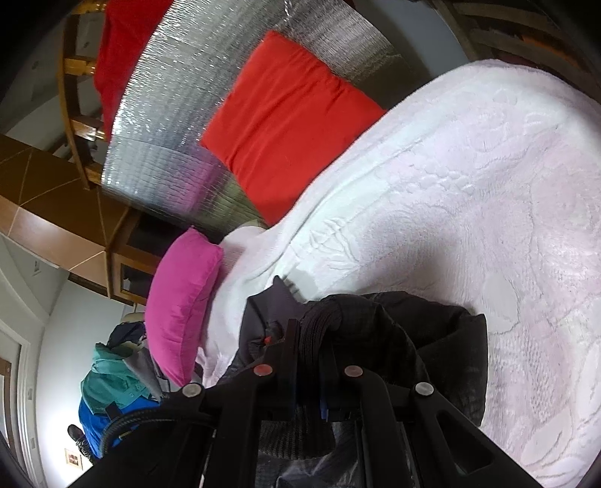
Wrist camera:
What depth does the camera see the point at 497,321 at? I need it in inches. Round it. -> Roughly 5 inches from the viewpoint.
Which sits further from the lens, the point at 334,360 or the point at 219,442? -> The point at 334,360 is farther.
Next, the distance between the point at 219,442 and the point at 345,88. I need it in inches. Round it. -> They're about 19 inches apart.
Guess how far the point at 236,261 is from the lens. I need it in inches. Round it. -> About 19 inches from the camera.
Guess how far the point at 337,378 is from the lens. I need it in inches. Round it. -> About 3 inches.
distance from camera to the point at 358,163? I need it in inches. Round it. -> I'd say 13 inches.
